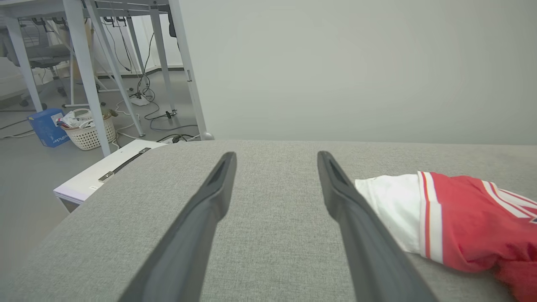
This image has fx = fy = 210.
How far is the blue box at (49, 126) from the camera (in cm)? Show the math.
True size ≈ 21.8 cm
Endpoints: (43, 110), (58, 146)
Apparent size = √((58 - 43)² + (146 - 110)²) = 39 px
Depth = focal length × true size / apparent size = 210 × 21.8 / 39 = 117.4 cm
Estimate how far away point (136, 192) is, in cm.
30.2
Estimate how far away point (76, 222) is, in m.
0.27
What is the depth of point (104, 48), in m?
1.01
